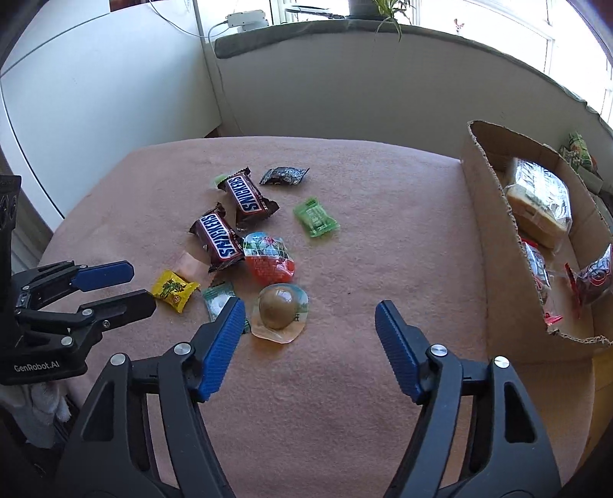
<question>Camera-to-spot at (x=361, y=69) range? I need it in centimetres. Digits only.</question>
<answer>48.5</answer>
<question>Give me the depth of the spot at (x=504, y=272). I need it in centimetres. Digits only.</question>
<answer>11.1</answer>
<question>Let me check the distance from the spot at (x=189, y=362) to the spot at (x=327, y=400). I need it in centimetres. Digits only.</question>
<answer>8.5</answer>
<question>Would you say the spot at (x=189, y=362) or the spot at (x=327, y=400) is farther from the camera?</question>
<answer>spot at (x=327, y=400)</answer>
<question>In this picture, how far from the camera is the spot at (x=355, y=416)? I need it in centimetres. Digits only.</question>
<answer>10.3</answer>
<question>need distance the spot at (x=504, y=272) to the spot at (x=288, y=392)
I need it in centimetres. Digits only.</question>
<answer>15.2</answer>
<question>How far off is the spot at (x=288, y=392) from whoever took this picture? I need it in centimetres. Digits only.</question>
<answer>11.7</answer>
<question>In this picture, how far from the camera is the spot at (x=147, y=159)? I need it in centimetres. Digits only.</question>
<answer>35.2</answer>
